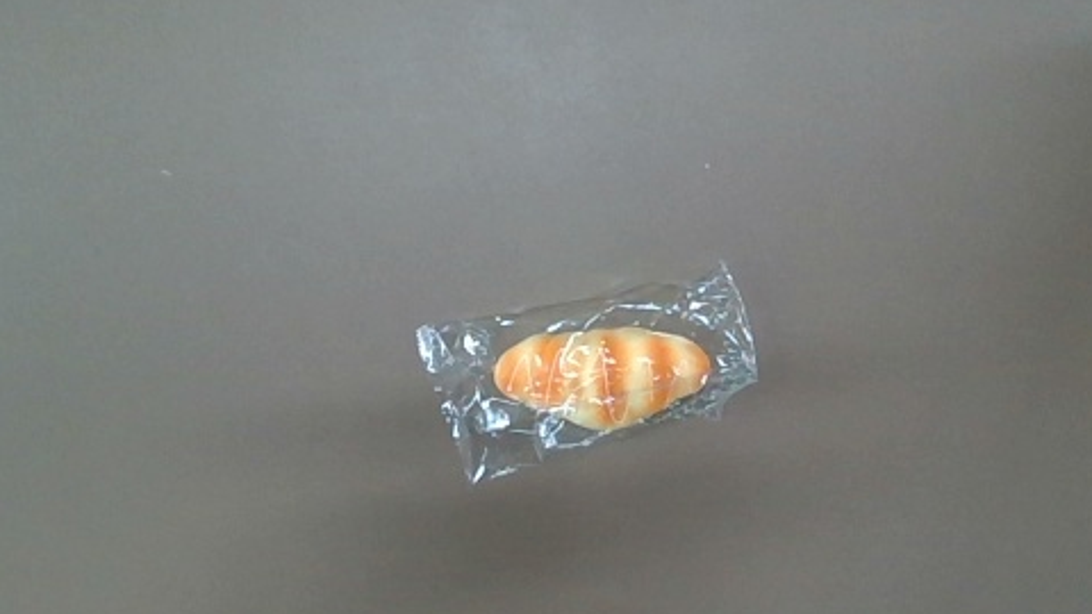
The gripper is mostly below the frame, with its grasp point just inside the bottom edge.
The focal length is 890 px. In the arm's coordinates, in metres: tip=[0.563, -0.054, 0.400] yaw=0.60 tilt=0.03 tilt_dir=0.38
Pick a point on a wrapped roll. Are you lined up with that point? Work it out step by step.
Wrapped roll: pixel (594, 374)
Going straight down, the gripper lands at: (541, 307)
Error right in the image ≈ 0.032 m
Error up in the image ≈ -0.036 m
Image right, in the arm's axes = (cos(yaw), sin(yaw)) = (cos(0.60), sin(0.60)) = (0.825, 0.565)
Image up, in the arm's axes = (-sin(yaw), cos(yaw)) = (-0.565, 0.825)
Move = error right * image right + error up * image up = 0.032 * (0.825, 0.565) + (-0.036) * (-0.565, 0.825) = (0.047, -0.012) m
Target = tip + move = (0.563, -0.054) + (0.047, -0.012) = (0.610, -0.066) m
Distance to move = sqrt(0.047^2 + (-0.012)^2) = 0.049 m
Lined up (within 0.02 m)? 0.049 >= 0.02, so no
